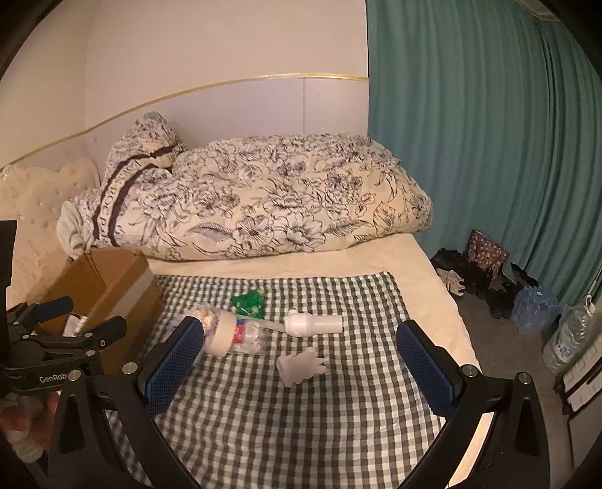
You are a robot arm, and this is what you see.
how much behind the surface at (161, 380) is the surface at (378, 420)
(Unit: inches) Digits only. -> 7.2
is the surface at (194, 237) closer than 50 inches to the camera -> yes
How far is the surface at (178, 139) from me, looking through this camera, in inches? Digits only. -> 38.2
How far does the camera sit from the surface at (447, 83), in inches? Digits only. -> 33.7
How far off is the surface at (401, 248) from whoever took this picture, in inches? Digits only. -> 24.1
